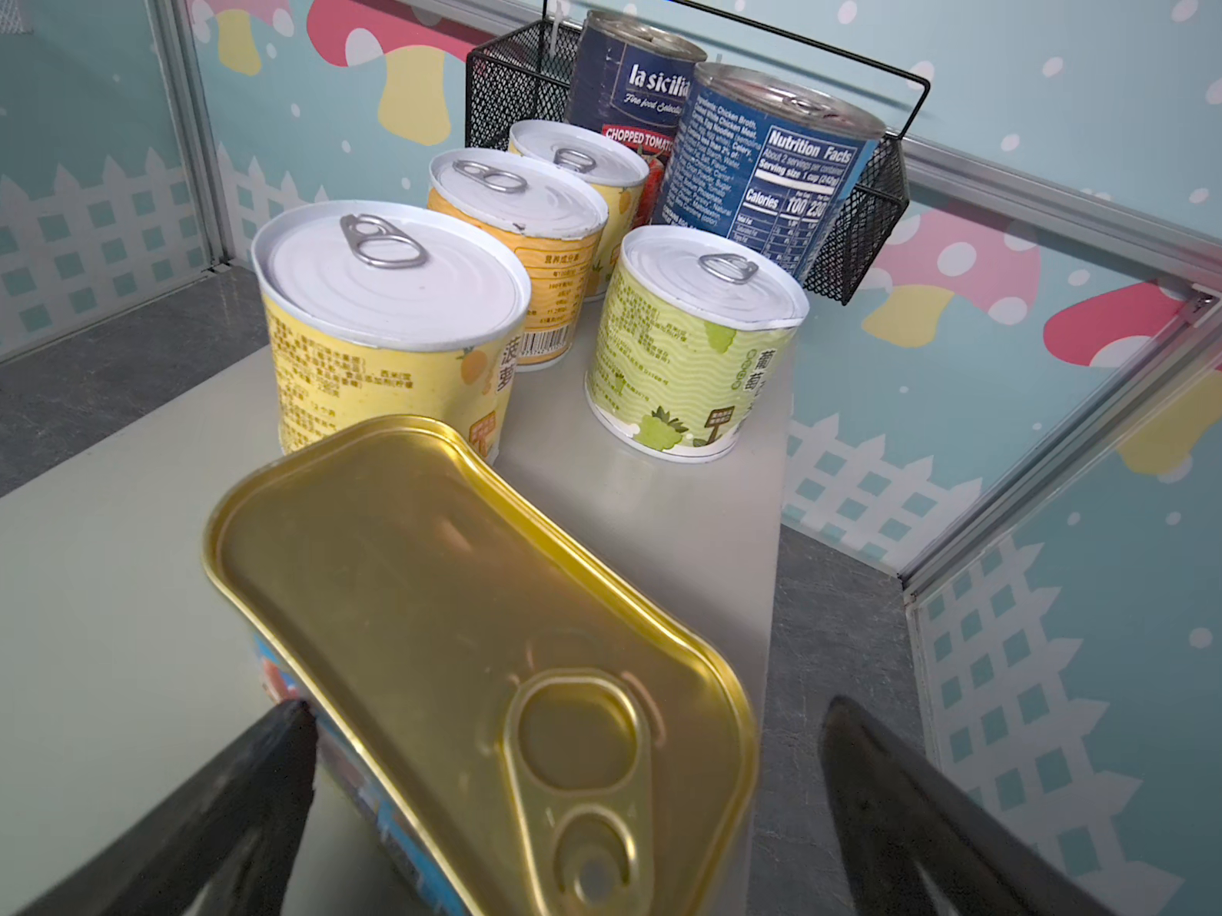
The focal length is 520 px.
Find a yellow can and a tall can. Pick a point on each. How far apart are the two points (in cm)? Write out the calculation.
Yellow can: pixel (526, 200), depth ≈ 21.1 cm
Tall can: pixel (772, 155), depth ≈ 20.5 cm
Gap across the image ≈ 9.9 cm
Depth gap = 21.1 - 20.5 = 0.6 cm
Distance = √(gap across the image² + depth gap²) = √(9.9² + 0.6²) = 9.9 cm
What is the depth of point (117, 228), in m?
0.739
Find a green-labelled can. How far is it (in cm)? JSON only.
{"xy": [705, 309], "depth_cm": 18.1}
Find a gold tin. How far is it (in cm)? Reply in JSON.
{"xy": [392, 549], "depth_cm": 9.5}
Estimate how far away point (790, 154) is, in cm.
20.3
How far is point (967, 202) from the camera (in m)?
0.502
